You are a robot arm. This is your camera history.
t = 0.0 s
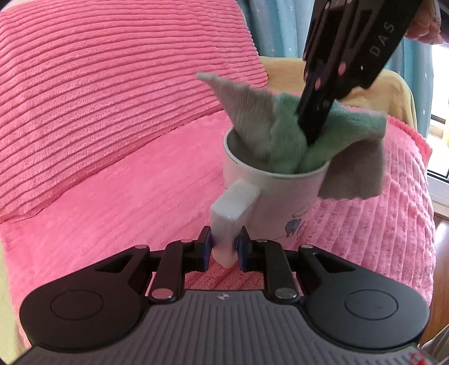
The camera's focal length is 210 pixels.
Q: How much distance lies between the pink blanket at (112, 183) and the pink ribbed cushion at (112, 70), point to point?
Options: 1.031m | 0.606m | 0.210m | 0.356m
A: 0.210m
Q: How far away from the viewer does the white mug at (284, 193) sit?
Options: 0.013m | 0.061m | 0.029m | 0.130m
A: 0.130m
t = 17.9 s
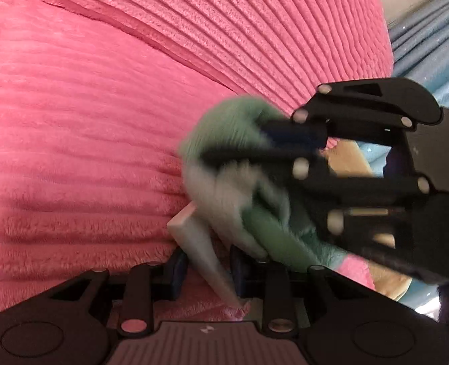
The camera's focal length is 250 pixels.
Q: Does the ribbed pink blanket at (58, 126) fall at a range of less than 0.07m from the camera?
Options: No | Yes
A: No
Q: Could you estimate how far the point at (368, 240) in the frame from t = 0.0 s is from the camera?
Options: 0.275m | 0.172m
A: 0.172m
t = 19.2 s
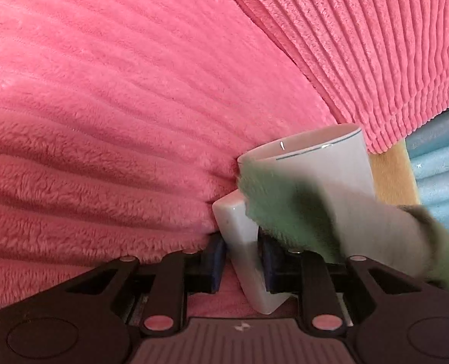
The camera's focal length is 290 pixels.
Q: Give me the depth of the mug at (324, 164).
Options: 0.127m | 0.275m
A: 0.127m
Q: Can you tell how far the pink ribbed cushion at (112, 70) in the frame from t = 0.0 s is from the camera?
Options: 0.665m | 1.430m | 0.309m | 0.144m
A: 0.309m
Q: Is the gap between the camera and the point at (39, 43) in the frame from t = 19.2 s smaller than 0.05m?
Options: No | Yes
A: No
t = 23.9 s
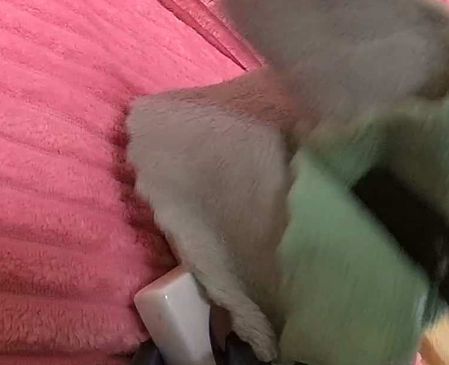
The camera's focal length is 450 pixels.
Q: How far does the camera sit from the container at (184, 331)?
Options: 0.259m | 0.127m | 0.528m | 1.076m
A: 0.127m
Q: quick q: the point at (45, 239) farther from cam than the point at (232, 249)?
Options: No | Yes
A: No
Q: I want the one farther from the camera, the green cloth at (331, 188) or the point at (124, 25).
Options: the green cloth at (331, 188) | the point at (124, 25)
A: the point at (124, 25)
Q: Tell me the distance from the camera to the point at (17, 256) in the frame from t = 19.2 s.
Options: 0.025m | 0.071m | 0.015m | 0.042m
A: 0.071m
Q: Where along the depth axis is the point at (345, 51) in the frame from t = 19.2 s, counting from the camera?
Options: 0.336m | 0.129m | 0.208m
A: 0.336m
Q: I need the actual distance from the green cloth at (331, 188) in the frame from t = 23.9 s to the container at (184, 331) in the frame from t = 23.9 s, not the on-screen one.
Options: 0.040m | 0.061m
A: 0.061m
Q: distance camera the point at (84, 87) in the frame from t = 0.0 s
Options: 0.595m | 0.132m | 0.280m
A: 0.280m
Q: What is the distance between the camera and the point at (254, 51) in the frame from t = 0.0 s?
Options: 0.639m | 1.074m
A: 0.639m
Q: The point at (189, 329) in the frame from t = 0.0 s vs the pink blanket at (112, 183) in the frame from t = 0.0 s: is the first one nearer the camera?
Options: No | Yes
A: Yes
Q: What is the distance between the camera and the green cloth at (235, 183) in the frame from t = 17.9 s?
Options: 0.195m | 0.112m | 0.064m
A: 0.112m
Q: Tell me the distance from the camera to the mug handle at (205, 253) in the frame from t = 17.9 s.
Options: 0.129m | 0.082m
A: 0.129m
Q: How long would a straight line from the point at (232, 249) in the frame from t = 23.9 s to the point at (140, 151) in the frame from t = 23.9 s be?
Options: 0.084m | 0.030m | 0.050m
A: 0.050m
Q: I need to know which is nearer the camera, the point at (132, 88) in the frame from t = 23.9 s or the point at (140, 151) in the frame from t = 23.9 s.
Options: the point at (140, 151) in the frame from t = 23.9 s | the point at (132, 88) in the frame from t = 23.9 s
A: the point at (140, 151) in the frame from t = 23.9 s
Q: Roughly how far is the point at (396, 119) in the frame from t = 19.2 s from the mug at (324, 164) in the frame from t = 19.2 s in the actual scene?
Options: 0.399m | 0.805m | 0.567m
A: 0.567m
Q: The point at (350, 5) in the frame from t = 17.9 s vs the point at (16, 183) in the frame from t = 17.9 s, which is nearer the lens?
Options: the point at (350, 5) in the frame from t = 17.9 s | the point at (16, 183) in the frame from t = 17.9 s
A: the point at (16, 183) in the frame from t = 17.9 s
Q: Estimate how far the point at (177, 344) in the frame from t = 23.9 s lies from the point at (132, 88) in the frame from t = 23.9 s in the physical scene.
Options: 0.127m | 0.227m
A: 0.127m
